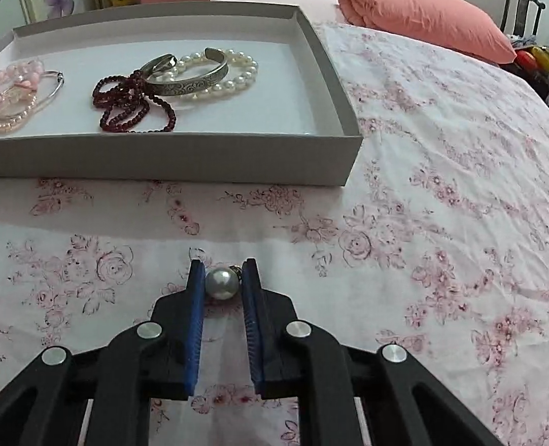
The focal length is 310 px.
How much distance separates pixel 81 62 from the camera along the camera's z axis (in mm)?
217

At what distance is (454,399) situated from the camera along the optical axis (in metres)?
0.057

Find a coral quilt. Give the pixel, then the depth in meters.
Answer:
[426,12], 0.838 meters

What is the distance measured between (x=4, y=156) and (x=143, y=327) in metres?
0.136

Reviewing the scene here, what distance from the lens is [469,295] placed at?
0.451 feet

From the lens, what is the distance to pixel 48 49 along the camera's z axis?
228 millimetres

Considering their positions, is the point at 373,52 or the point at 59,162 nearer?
the point at 59,162

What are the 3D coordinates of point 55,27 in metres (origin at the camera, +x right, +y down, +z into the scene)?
(-0.228, -0.207, 0.223)

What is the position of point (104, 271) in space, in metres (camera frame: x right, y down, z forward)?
(-0.073, 0.023, 0.122)

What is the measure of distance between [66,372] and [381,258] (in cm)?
13.4

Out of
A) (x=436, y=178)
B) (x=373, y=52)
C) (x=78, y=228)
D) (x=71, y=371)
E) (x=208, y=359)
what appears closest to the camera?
(x=71, y=371)

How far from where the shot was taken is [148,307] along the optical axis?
117mm

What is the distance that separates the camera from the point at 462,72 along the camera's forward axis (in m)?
0.299

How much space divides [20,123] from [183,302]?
19.5 cm

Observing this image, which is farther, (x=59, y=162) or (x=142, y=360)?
(x=59, y=162)

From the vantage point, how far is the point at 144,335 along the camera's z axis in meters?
0.075

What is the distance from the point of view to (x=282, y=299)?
0.098m

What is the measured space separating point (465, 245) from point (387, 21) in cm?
102.6
